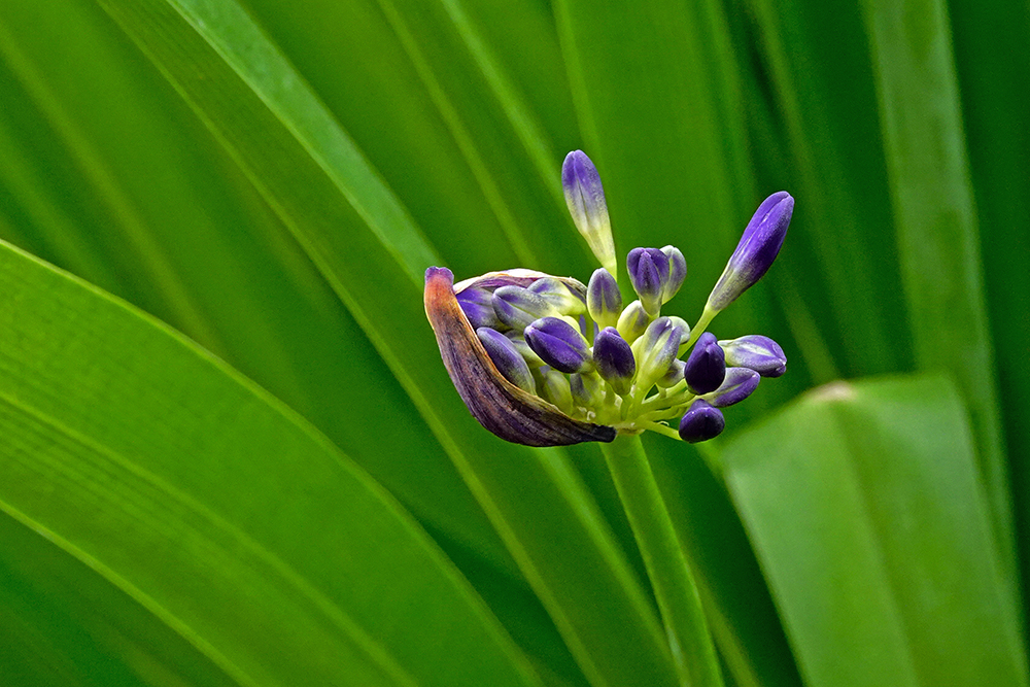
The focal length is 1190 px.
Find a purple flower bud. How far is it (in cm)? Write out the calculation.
Location: (588, 207)
Opposite edges: (571, 152), (612, 274)
Span in the image = √((612 - 571)² + (274 - 152)²) = 129 px
Actual span ≈ 2.6 cm
Depth = focal length × actual span / span in the image = 1190 × 2.6 / 129 = 24.0 cm
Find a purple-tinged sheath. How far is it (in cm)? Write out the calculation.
Location: (490, 382)
Opposite edges: (424, 294), (556, 444)
Span in the image = √((556 - 424)² + (444 - 294)²) = 200 px
Actual span ≈ 3.5 cm
Depth = focal length × actual span / span in the image = 1190 × 3.5 / 200 = 20.8 cm
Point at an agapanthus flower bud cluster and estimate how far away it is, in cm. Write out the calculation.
Location: (602, 339)
Opposite edges: (444, 357), (775, 342)
Span in the image = √((775 - 444)² + (357 - 342)²) = 331 px
Actual span ≈ 6.1 cm
Depth = focal length × actual span / span in the image = 1190 × 6.1 / 331 = 21.9 cm
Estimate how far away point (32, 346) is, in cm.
25.5
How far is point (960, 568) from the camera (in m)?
0.276
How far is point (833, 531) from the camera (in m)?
0.284
